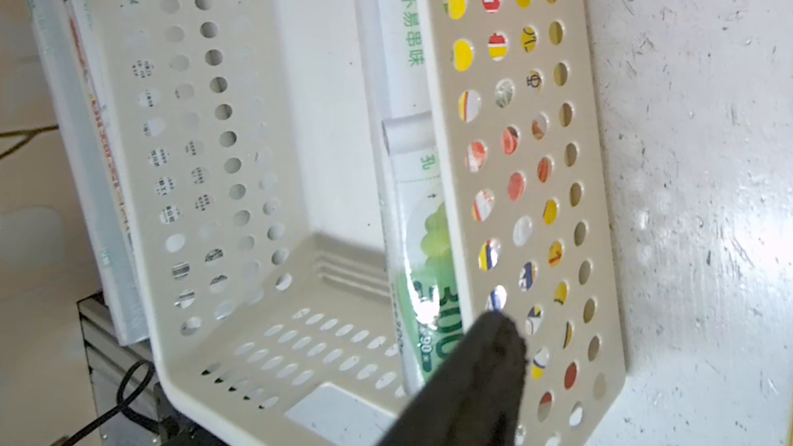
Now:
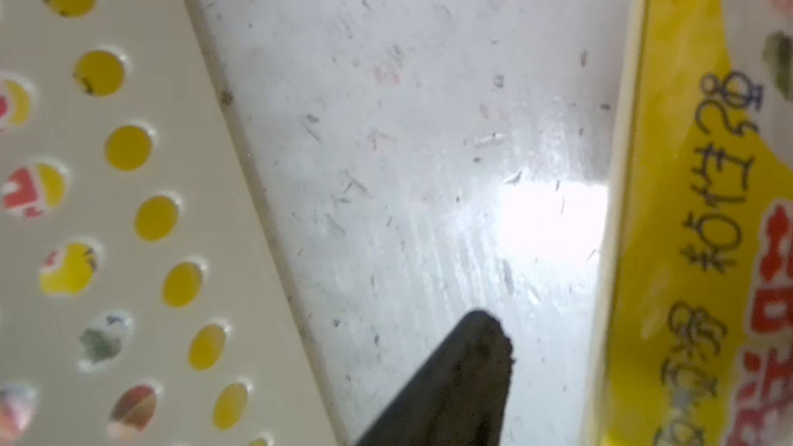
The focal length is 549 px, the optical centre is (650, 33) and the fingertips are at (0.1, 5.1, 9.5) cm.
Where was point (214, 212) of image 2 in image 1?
[574, 46]
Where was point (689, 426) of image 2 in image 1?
out of view
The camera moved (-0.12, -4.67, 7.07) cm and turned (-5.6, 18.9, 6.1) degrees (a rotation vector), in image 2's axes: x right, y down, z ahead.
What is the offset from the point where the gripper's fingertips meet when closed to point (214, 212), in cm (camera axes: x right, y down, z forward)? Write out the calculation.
Match in image 1: (574, 46)
Lens distortion: small
With the camera's turn undone = (574, 46) rotated by (5.6, -18.9, -6.1) degrees = (372, 10)
Parallax in y = 10 − 212 = -202 px
Pixels from centre = 10 − 33 = -23 px
Depth = (focal length × move down − pixels from centre × move ahead) ÷ parallax = (549 × (-4.67) − (-23) × 7.07) ÷ (-202) = (-2563.83 − (-162.61)) ÷ (-202) = -2401.22 ÷ (-202) = 11.9 cm
Right of the camera ≈ -9.5 cm
Down from the camera ≈ 3.6 cm
Offset = (right, down, depth) − fingertips = (-9.5, 3.6, 11.9) − (0.1, 5.1, 9.5) = (-9.6, -1.5, 2.4) cm
Would the fingertips close on that exact spot? no
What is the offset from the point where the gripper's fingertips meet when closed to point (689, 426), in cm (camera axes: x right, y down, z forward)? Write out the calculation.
Match in image 1: out of view, so can't triangulate
Depth by eye ≈ 8.5 cm
Right of the camera ≈ 0.6 cm
Down from the camera ≈ 5.7 cm
Offset = (right, down, depth) − fingertips = (0.6, 5.7, 8.5) − (0.1, 5.1, 9.5) = (0.5, 0.6, -1.0) cm
Would the fingertips close on that exact spot? yes
